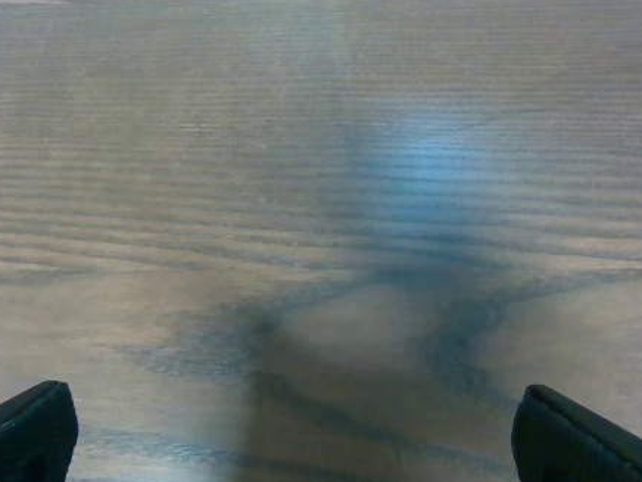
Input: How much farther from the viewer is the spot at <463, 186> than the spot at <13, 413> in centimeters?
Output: The spot at <463, 186> sits 14.9cm further back.
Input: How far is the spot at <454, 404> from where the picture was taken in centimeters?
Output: About 18.7cm from the camera.
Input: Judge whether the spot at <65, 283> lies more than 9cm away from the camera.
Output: Yes
